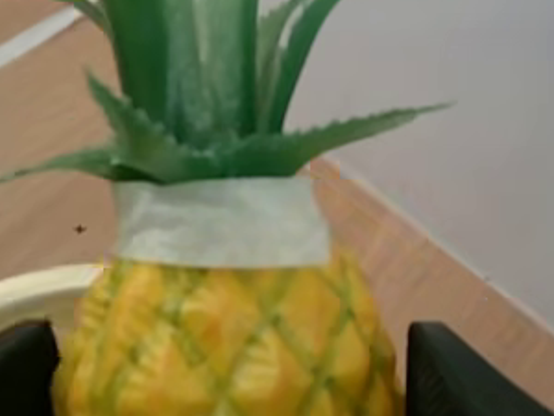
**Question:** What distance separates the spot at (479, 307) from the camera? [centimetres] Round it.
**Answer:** 34 centimetres

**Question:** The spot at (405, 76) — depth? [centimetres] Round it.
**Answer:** 31 centimetres

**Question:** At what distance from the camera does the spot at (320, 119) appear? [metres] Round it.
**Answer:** 0.36 metres

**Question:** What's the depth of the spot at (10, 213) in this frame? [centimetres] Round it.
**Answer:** 33 centimetres

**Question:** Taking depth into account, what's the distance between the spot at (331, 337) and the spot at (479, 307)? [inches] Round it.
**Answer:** 10 inches

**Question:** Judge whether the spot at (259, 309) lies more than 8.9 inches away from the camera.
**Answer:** No

